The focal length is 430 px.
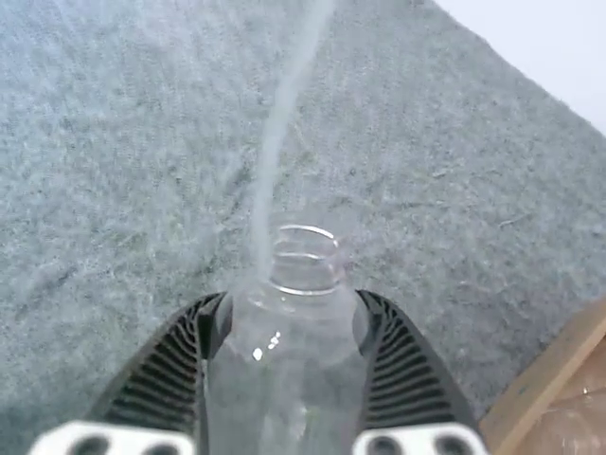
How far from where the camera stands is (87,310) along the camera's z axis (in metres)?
0.235

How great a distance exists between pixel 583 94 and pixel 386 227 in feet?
0.747

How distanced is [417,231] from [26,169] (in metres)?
0.258

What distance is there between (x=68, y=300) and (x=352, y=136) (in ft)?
0.715

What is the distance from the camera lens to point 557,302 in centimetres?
27.9

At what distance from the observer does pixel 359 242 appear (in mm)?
278

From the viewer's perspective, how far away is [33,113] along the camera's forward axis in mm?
298

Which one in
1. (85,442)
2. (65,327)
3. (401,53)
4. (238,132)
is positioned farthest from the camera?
(401,53)

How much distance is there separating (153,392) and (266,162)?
229mm

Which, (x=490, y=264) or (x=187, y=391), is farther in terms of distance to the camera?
(x=490, y=264)

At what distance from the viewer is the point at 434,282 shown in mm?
272

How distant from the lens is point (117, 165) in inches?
11.16

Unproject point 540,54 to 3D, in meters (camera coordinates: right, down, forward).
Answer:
(0.200, -0.152, 0.374)

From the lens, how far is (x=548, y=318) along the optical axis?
0.889 feet

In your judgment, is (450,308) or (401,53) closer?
(450,308)

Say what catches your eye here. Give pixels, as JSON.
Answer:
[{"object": "uncapped bottle", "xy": [301, 285]}]

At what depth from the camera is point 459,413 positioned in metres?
0.083

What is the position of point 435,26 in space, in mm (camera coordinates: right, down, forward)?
(121, -198, 419)
